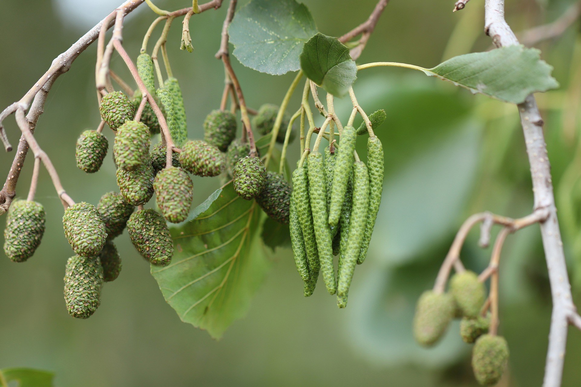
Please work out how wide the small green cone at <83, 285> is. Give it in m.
0.01
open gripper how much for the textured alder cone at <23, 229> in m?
0.01
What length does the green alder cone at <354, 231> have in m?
0.04
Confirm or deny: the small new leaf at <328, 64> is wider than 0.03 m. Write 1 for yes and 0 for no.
0
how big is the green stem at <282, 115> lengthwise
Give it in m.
0.03
